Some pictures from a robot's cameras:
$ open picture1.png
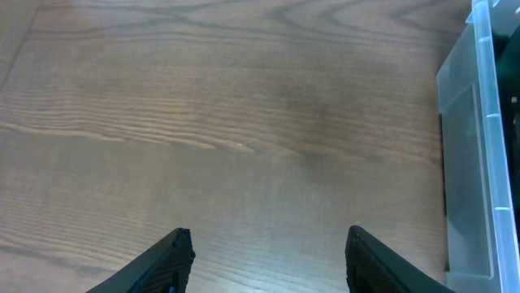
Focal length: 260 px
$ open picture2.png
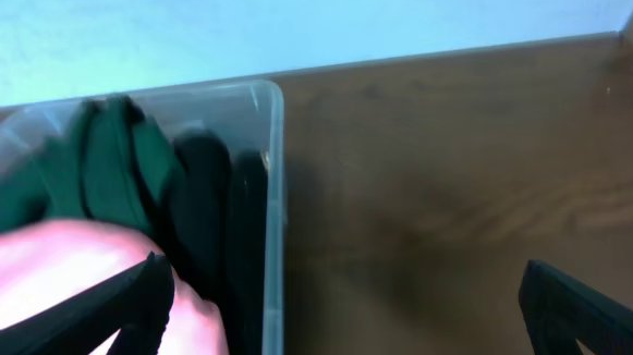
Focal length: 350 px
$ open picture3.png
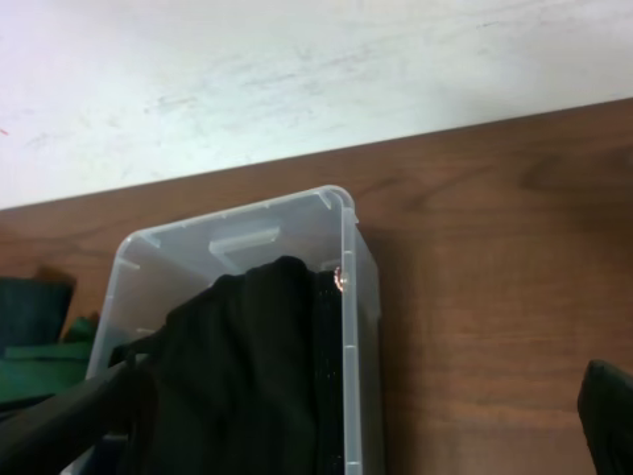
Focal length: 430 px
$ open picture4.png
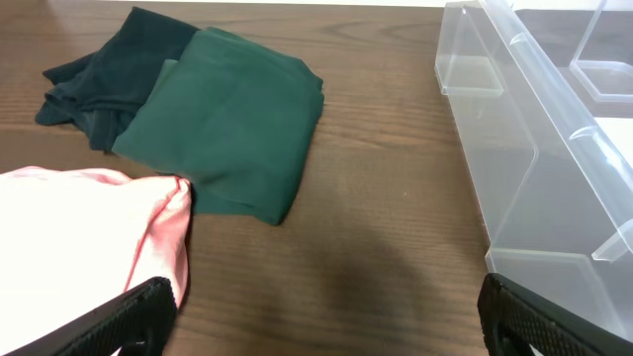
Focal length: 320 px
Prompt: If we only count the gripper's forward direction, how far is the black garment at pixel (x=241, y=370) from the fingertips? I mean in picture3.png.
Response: Looking down the gripper's axis, the fingertips are behind the black garment at pixel (x=241, y=370) by 21.7 cm.

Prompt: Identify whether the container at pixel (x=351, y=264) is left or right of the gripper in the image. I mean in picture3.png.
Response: With respect to the fingers, the container at pixel (x=351, y=264) is located on the left.

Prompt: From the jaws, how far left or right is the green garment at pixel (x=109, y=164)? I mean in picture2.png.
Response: Relative to the jaws, the side-to-side position of the green garment at pixel (x=109, y=164) is 17.9 cm left.

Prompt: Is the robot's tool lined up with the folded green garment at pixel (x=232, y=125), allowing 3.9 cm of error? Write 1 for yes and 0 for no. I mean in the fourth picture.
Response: 0

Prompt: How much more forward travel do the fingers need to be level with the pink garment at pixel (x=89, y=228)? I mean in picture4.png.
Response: The along-axis distance from the fingertips to the pink garment at pixel (x=89, y=228) works out to 9.3 cm.

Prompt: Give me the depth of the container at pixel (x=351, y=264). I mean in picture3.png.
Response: The container at pixel (x=351, y=264) is at a depth of 36.1 cm.

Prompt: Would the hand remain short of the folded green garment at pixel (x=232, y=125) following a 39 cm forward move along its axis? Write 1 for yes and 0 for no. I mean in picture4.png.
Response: 0

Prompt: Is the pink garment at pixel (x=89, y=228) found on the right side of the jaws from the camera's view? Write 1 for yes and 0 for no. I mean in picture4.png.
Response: 0

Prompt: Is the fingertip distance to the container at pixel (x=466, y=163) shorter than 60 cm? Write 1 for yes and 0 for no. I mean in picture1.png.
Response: 1

